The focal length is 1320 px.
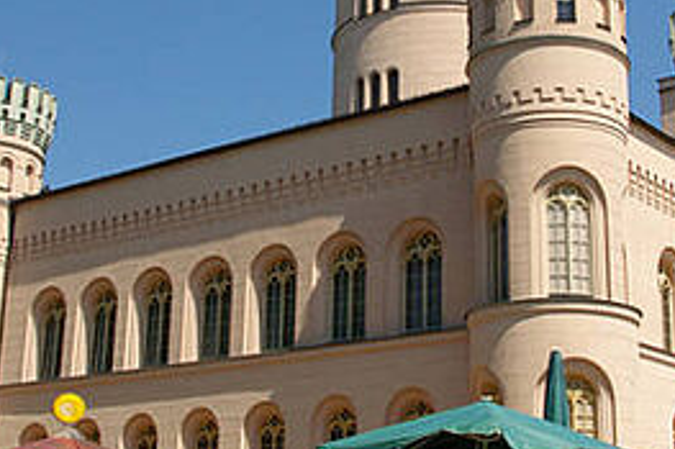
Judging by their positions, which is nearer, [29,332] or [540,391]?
[540,391]

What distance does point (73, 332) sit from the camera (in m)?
41.4

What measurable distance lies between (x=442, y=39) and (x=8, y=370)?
17273mm

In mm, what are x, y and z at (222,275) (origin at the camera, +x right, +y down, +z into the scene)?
(-3278, 1441, 38169)

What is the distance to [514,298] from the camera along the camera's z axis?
97.0ft

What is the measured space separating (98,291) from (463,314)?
14.3 meters

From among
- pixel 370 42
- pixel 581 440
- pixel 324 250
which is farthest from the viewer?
pixel 370 42

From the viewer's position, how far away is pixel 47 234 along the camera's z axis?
141 ft

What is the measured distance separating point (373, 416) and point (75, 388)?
11732 mm

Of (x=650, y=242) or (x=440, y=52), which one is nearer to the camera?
(x=650, y=242)

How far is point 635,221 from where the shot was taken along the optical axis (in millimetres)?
32654

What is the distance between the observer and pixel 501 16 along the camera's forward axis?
31449 millimetres

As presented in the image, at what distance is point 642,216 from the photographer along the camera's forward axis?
1304 inches

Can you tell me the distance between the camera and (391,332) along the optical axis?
33200 mm

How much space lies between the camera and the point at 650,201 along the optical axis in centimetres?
3362

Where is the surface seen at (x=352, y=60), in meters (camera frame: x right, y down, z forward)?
(0.50, -5.37, 43.07)

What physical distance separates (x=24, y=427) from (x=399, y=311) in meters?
14.5

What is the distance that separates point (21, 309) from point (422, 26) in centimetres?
1564

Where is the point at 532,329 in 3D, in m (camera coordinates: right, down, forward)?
(4.26, 2.29, 29.03)

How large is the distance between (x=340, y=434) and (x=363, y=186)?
6367 millimetres

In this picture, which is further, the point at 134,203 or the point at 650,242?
the point at 134,203

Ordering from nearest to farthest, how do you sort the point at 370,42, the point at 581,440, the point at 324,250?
the point at 581,440 < the point at 324,250 < the point at 370,42

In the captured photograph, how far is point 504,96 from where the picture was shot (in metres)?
30.8
